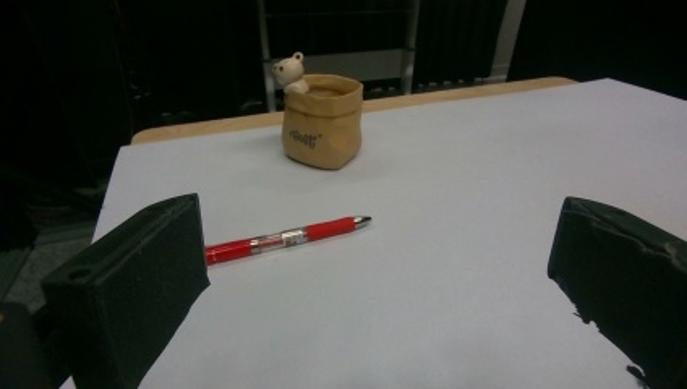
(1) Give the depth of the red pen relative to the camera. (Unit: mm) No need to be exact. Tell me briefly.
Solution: Approximately 266 mm.
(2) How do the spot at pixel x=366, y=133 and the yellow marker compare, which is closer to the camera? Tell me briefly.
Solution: I don't see a yellow marker.
